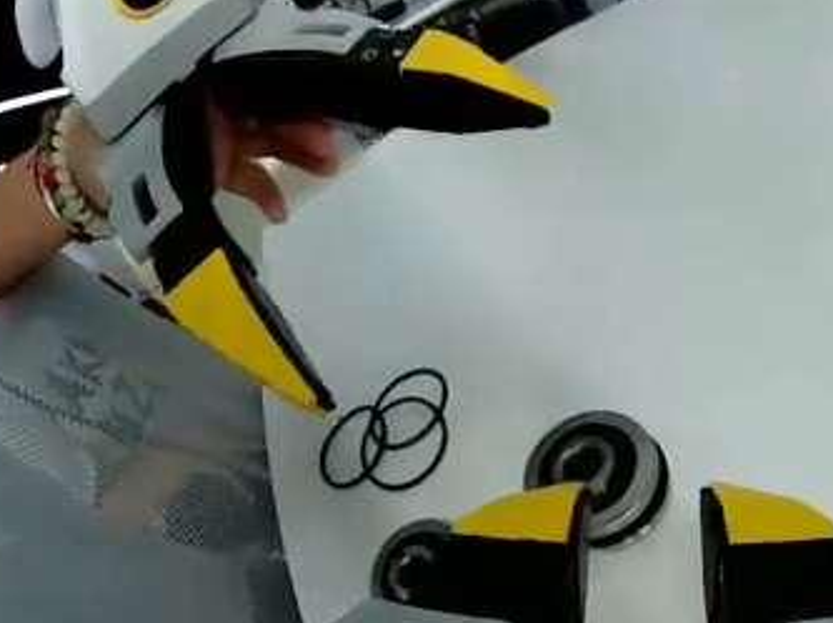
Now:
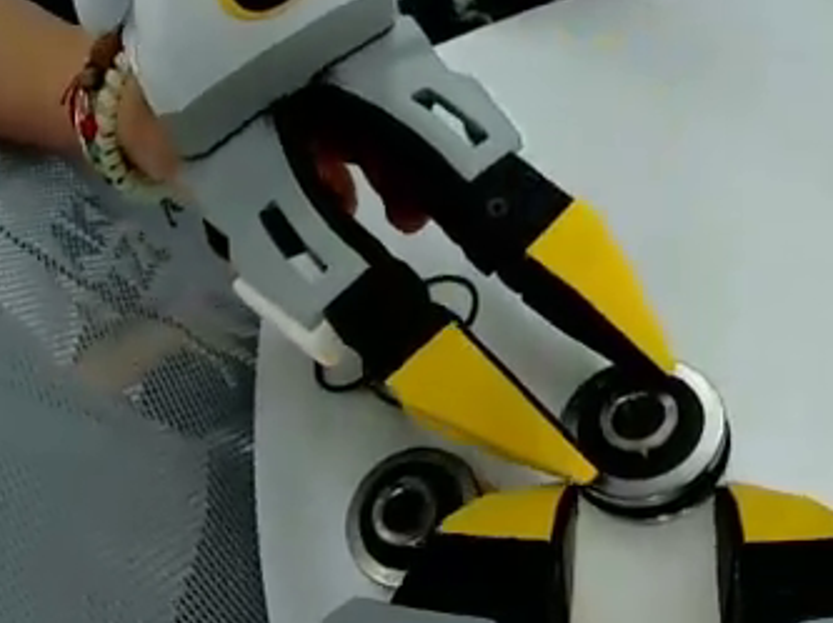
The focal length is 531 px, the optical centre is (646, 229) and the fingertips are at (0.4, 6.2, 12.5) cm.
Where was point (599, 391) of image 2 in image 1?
[551, 446]
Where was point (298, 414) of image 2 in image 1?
[315, 510]
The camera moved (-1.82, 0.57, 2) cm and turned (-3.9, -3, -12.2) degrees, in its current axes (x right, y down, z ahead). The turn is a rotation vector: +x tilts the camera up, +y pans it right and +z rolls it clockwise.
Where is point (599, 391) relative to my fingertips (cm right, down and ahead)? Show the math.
In image 1: (551, 446)
Lens distortion: too large to triangulate
Depth ≈ 13.1 cm
Right of the camera = (x - centre x) * depth / focal length = (599 - 646) * 13.1 / 531 = -1.2 cm
Down from the camera = (y - centre y) * depth / focal length = (391 - 229) * 13.1 / 531 = 4.0 cm
From the fingertips = (right, down, depth) - fingertips = (-1.2, 4.0, 13.1) - (0.4, 6.2, 12.5) = (-1.6, -2.2, 0.6) cm
Between the fingers? no
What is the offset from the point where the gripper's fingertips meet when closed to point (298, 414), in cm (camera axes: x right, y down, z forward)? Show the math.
In image 1: (315, 510)
Lens distortion: too large to triangulate
Depth ≈ 16.1 cm
Right of the camera ≈ -13.2 cm
Down from the camera ≈ 7.0 cm
From the fingertips = (right, down, depth) - fingertips = (-13.2, 7.0, 16.1) - (0.4, 6.2, 12.5) = (-13.6, 0.8, 3.6) cm
Between the fingers? no
